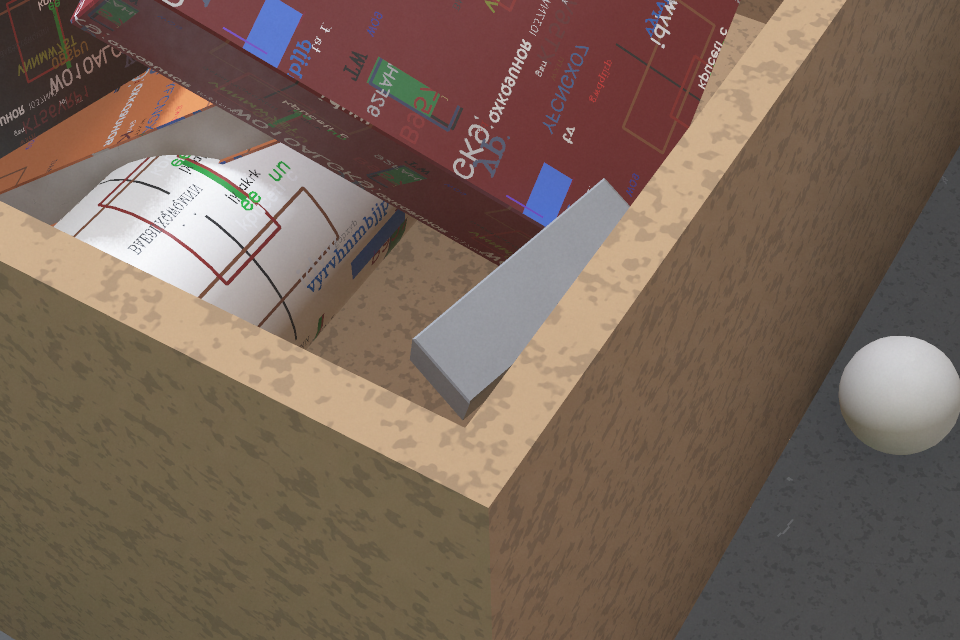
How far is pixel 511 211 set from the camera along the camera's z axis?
42.1 centimetres

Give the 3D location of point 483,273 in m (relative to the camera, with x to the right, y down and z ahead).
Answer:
(0.001, -0.017, 0.564)

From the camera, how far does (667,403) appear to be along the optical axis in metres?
0.328

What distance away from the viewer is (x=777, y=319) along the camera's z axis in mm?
404

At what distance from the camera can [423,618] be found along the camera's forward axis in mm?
289

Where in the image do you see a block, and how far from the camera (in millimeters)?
(512, 303), 391 millimeters

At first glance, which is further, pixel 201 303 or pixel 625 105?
pixel 625 105

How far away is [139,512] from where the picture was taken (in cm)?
33.3

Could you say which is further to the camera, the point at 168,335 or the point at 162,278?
the point at 162,278

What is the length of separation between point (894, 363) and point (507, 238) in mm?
138

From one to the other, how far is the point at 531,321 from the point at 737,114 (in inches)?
4.16

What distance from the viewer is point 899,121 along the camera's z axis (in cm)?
45.0

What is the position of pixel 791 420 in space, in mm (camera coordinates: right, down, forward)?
(104, 34, 503)

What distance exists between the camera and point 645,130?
1.445 ft

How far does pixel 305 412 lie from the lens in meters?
0.256

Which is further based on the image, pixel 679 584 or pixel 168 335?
pixel 679 584

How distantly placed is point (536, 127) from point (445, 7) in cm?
4.2

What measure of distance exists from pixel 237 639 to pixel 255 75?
0.146 m
